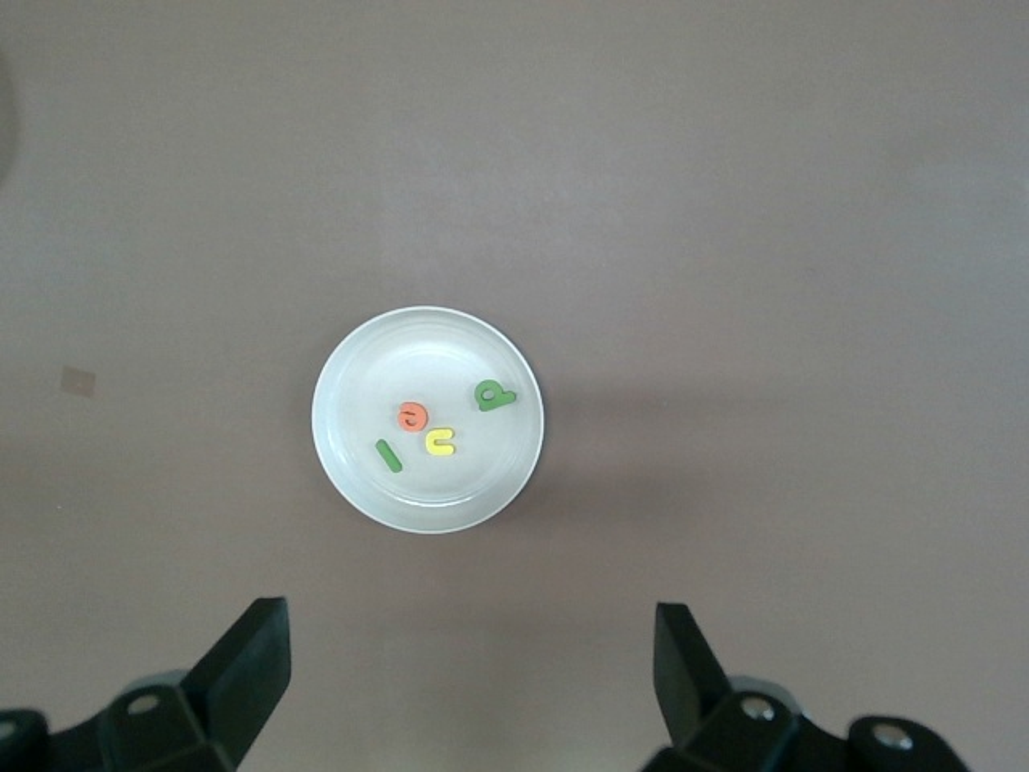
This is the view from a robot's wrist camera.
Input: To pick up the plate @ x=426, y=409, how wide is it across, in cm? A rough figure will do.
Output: It's about 20 cm across.
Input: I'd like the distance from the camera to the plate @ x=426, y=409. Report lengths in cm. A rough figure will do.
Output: Roughly 55 cm from the viewpoint.
